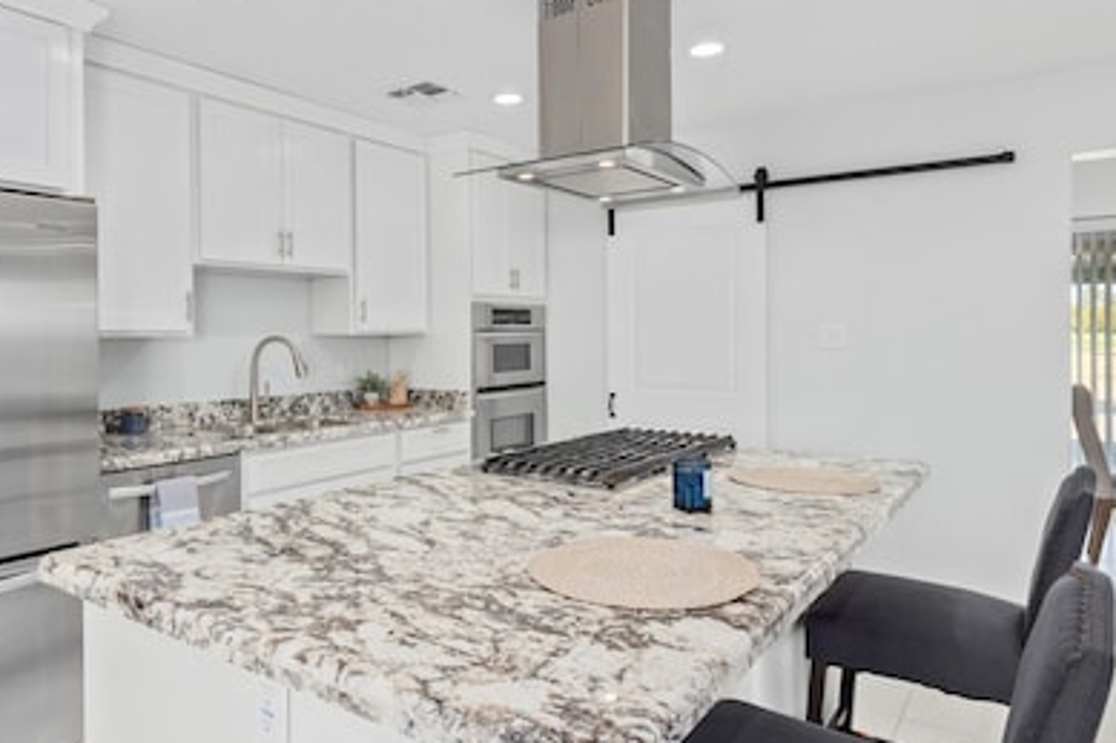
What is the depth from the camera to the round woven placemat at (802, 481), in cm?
204.4
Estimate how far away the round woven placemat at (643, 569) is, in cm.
128.3
